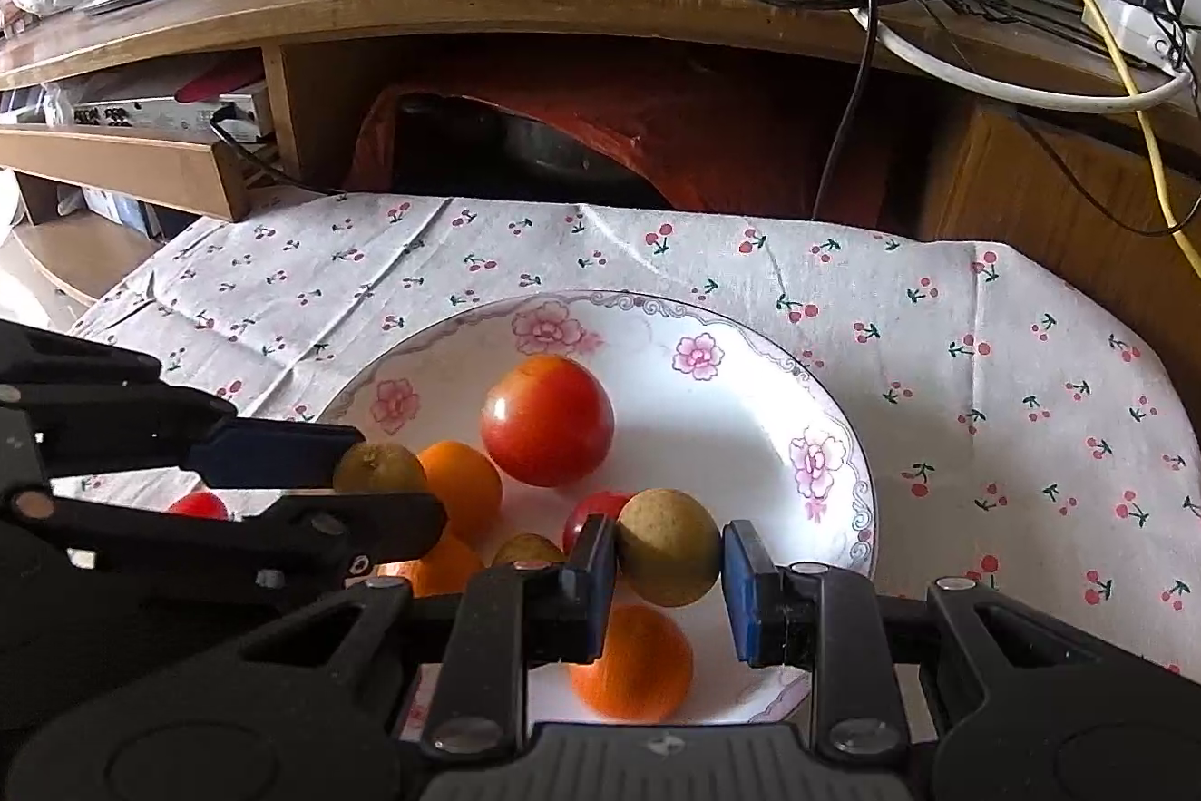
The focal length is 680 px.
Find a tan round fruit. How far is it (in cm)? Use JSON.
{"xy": [668, 546], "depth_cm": 13.6}
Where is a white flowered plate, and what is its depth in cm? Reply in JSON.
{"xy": [748, 402], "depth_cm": 23.7}
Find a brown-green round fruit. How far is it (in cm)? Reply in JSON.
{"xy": [378, 470], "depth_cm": 16.4}
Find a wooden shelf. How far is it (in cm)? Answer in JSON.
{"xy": [570, 2], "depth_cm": 27.1}
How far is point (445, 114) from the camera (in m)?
0.405
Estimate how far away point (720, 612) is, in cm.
19.2
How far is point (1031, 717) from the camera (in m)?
0.054
